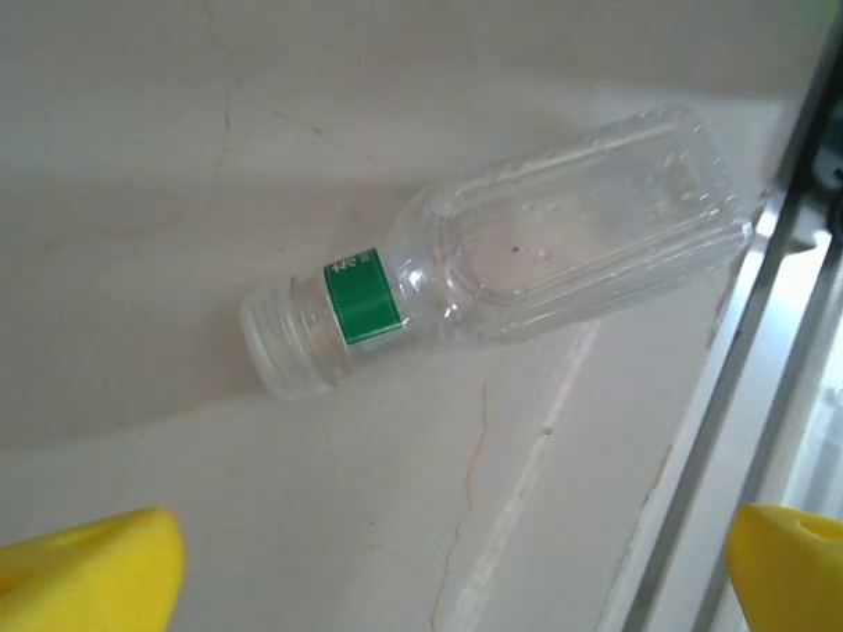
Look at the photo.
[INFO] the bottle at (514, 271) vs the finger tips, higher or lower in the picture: higher
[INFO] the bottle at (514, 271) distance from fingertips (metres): 0.093
